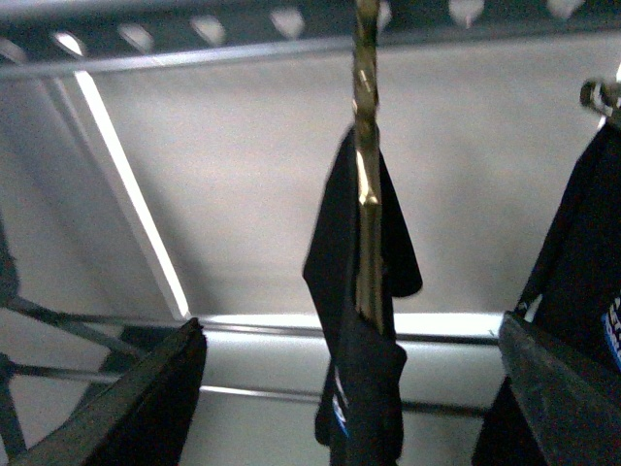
From this vantage point, how far off is the rail near (194, 33)? Tell me briefly.
Answer:
Looks like 27.2cm.
From this vantage point, how far off is the spot at (292, 48)? Tell me briefly.
Answer:
Looks like 28.3cm.
From this vantage point, how far off is the spot at (171, 409)? Tell me briefly.
Answer:
Looks like 8.1cm.
From this vantage point, how far off is the spot at (563, 274)? Tell me briefly.
Answer:
Looks like 50.8cm.
